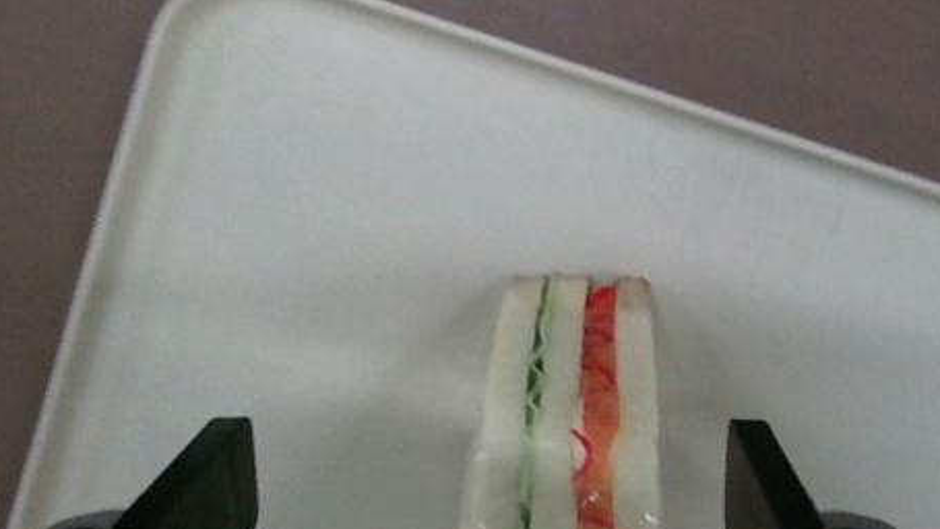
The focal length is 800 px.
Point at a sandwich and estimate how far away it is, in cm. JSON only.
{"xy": [567, 484], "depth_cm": 19.5}
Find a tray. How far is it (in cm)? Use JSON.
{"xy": [284, 205], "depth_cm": 26.7}
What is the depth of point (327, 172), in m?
0.27
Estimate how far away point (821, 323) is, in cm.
27.0
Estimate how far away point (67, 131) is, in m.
0.27
